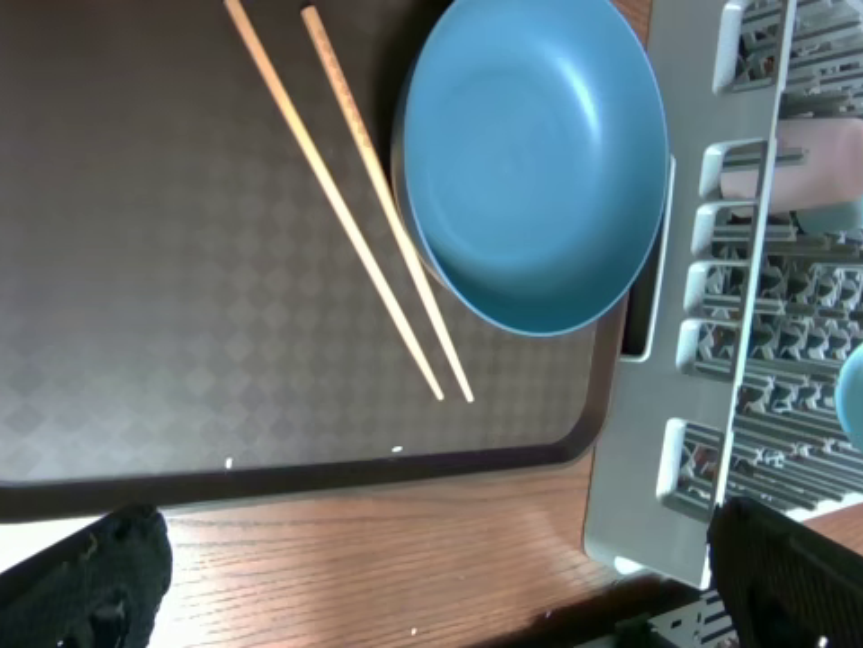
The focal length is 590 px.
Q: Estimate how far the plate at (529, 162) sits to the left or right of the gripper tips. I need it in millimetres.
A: Right 62 millimetres.
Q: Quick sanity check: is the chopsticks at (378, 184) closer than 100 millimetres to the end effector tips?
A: No.
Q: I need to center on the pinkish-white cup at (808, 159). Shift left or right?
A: Right.
